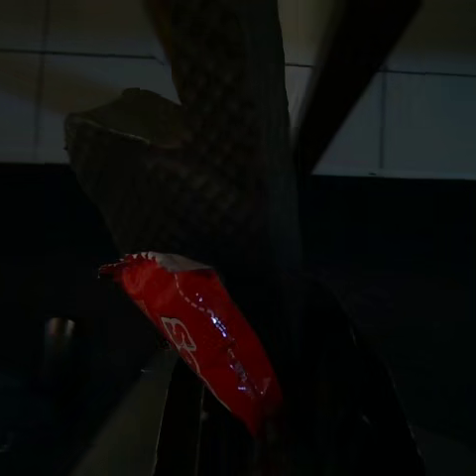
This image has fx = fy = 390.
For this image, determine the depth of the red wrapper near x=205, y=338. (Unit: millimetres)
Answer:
Estimated at 57 mm.
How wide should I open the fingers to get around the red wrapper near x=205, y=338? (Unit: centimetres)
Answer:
1.1 cm wide.
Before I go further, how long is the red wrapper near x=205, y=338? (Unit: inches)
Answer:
Looks like 1.3 in.
